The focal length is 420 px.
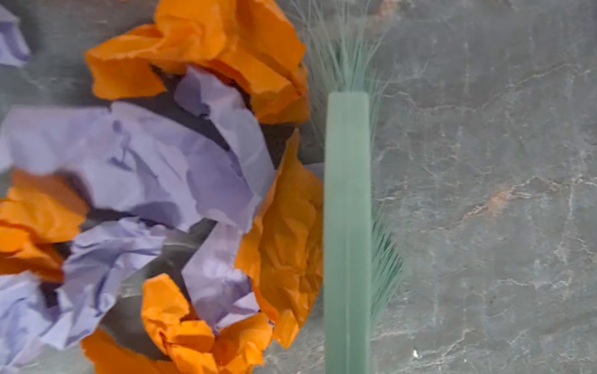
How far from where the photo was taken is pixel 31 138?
15.4 cm

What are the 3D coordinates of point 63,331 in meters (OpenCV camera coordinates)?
(-0.077, 0.046, 0.142)

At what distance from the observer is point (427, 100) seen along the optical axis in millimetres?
207

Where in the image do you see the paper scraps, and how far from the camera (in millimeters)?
(145, 171), 157 millimeters

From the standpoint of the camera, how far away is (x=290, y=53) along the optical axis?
0.173 meters

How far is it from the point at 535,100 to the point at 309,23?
137 millimetres

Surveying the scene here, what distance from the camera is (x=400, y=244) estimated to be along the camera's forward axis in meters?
0.206

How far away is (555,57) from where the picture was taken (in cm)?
23.4

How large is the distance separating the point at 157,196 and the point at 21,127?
0.047 m

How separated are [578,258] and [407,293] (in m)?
0.134

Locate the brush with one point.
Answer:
[347, 241]

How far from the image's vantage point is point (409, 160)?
20.5cm

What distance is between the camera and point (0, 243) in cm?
14.2

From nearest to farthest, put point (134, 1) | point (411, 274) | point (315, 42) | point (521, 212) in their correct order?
point (134, 1), point (315, 42), point (411, 274), point (521, 212)

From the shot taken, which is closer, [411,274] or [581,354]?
[411,274]

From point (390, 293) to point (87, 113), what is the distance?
14.6 cm

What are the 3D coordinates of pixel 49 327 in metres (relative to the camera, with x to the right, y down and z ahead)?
(-0.080, 0.044, 0.141)

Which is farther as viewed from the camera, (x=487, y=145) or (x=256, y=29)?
(x=487, y=145)

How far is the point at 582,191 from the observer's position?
0.821ft
